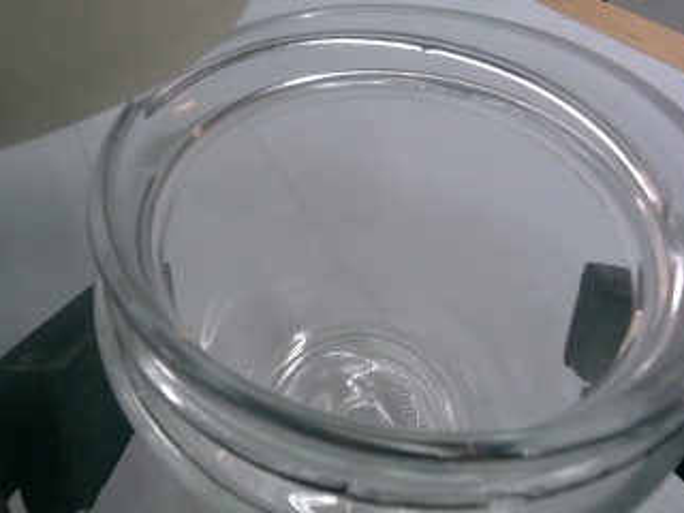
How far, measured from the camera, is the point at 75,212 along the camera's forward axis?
0.831 feet

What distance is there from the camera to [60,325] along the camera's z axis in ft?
0.219

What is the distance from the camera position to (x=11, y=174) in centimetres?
27.4

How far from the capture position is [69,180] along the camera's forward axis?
270 mm

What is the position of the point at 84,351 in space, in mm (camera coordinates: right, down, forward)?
(-36, 13, 64)

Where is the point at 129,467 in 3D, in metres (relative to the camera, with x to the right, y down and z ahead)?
(-0.079, 0.078, 0.169)

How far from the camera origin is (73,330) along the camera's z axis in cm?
6.6

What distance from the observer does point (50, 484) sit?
0.062 m

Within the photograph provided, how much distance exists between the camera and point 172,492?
16.4cm

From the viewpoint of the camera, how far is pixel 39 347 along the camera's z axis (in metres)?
0.062

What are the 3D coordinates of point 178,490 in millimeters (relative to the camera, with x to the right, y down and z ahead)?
(-59, 84, 165)

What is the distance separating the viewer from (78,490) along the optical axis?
6.4 centimetres
